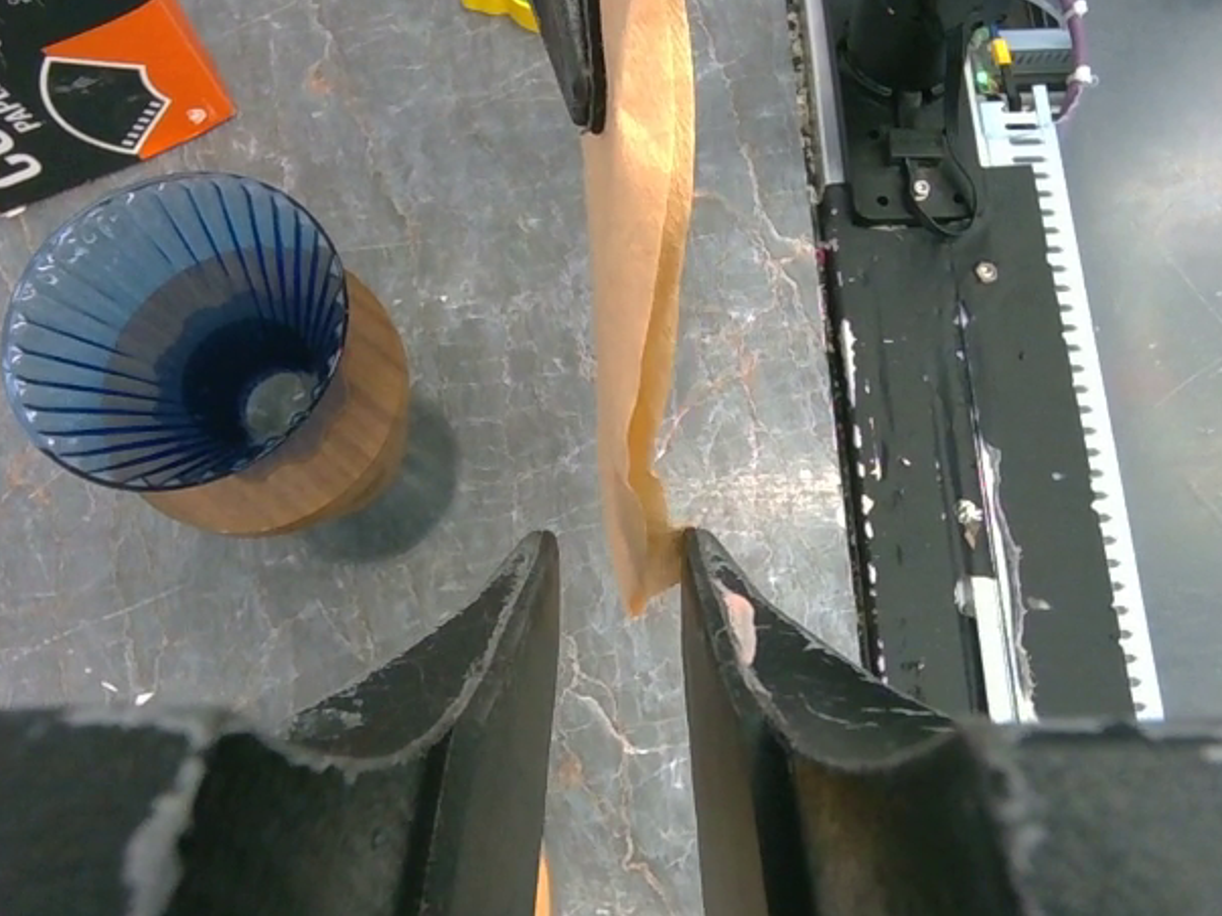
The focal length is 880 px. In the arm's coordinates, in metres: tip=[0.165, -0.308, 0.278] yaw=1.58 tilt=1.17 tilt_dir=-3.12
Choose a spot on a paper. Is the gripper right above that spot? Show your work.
Paper: at (641, 153)
Going straight down, the gripper lands at: (646, 644)
Gap right in the picture ≈ 0.006 m
Gap up in the picture ≈ 0.040 m
Picture right, in the arm's axes = (cos(yaw), sin(yaw)) = (cos(1.58), sin(1.58)) = (-0.009, 1.000)
Picture up, in the arm's axes = (-sin(yaw), cos(yaw)) = (-1.000, -0.009)
Move = gap right × picture right + gap up × picture up = 0.006 × (-0.009, 1.000) + 0.040 × (-1.000, -0.009) = (-0.040, 0.006) m
New position = tip + move = (0.165, -0.308) + (-0.040, 0.006) = (0.125, -0.302) m
Length of the move = √((-0.040)² + 0.006²) = 0.040 m
Lined up (within 0.02 m)? 0.040 ≥ 0.02, so no
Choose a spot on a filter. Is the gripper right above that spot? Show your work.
Filter: at (175, 317)
Going straight down, the gripper lands at: (646, 644)
Gap right in the picture ≈ -0.146 m
Gap up in the picture ≈ 0.094 m
Picture right, in the arm's axes = (cos(yaw), sin(yaw)) = (cos(1.58), sin(1.58)) = (-0.009, 1.000)
Picture up, in the arm's axes = (-sin(yaw), cos(yaw)) = (-1.000, -0.009)
Move = gap right × picture right + gap up × picture up = -0.146 × (-0.009, 1.000) + 0.094 × (-1.000, -0.009) = (-0.093, -0.147) m
New position = tip + move = (0.165, -0.308) + (-0.093, -0.147) = (0.072, -0.455) m
Length of the move = √((-0.093)² + (-0.147)²) = 0.174 m
Lined up (within 0.02 m)? 0.174 ≥ 0.02, so no
